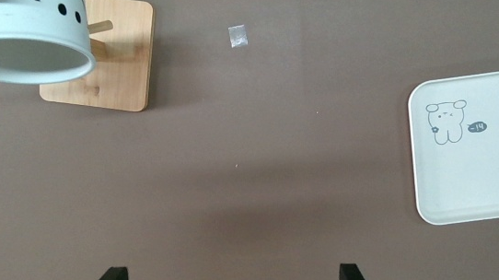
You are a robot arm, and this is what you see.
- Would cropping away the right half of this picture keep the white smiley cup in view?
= yes
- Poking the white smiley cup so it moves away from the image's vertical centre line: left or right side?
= right
